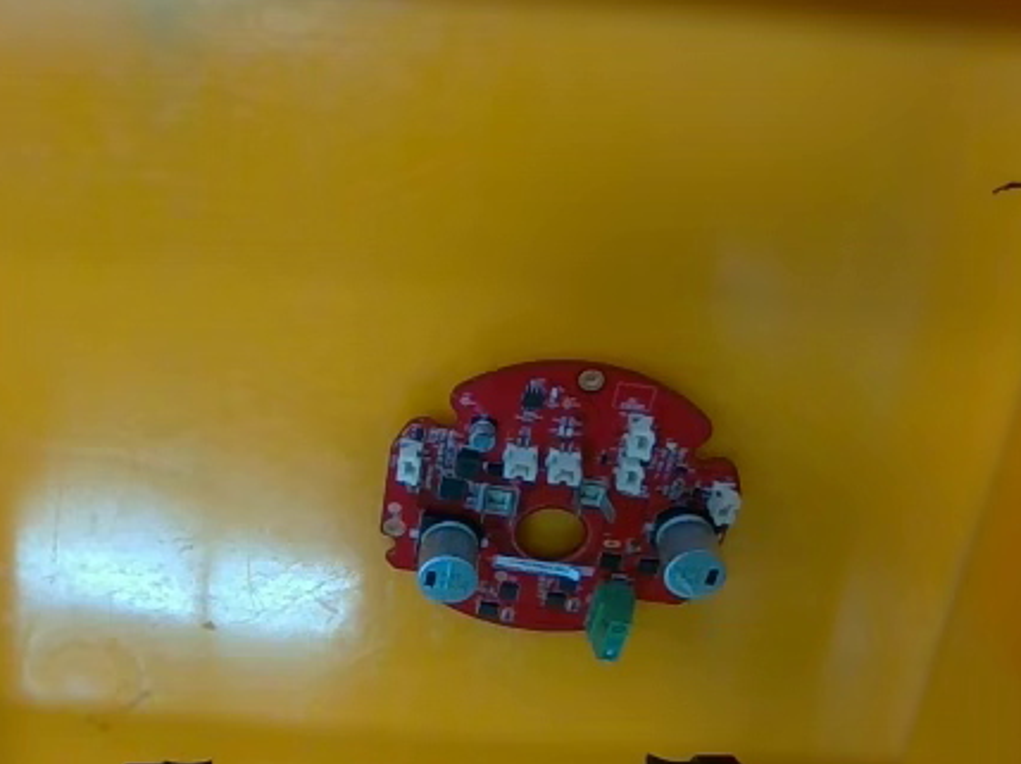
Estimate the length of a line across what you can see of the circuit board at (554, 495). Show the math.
True size: about 9.2 cm
Edges: (384, 495), (738, 495)
Size in the image = 738 - 384 = 354 px
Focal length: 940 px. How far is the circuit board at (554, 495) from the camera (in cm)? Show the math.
Depth = focal length * true size / size in the image = 940 * 9.2 / 354 = 24.4 cm
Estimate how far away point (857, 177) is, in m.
0.221
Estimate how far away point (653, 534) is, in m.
0.248
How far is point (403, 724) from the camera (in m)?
0.286
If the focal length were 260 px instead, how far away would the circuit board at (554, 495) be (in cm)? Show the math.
Depth = focal length * true size / size in the image = 260 * 9.2 / 354 = 6.8 cm
